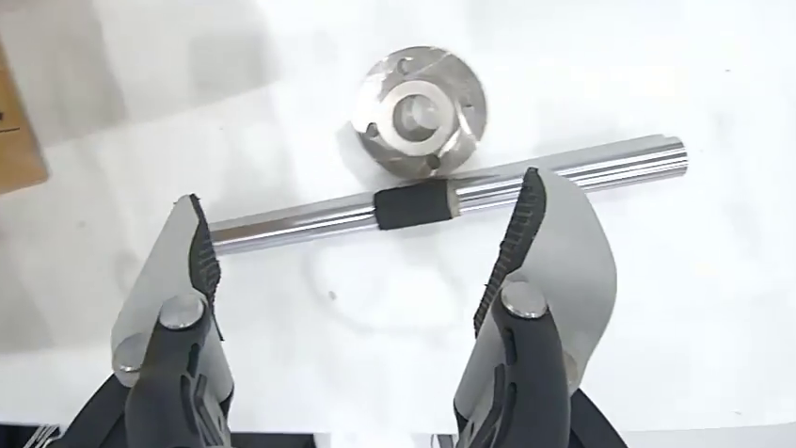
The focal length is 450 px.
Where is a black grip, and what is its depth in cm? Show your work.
Location: (420, 202)
Edge pixels: (373, 211), (454, 197)
Span in pixels = √((454 − 373)² + (211 − 197)²) = 82 px
Physical span ≈ 3.6 cm
Distance from the camera = focal length × physical span / span in pixels = 450 × 3.6 / 82 = 19.8 cm
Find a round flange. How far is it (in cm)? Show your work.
Location: (420, 113)
Edge pixels: (374, 65), (467, 159)
Span in pixels = √((467 − 374)² + (159 − 65)²) = 132 px
Physical span ≈ 5.8 cm
Distance from the camera = focal length × physical span / span in pixels = 450 × 5.8 / 132 = 19.8 cm
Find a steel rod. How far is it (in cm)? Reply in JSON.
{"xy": [633, 161], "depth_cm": 17.9}
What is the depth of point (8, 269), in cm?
28.2
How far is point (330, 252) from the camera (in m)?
0.227
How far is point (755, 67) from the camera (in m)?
0.167
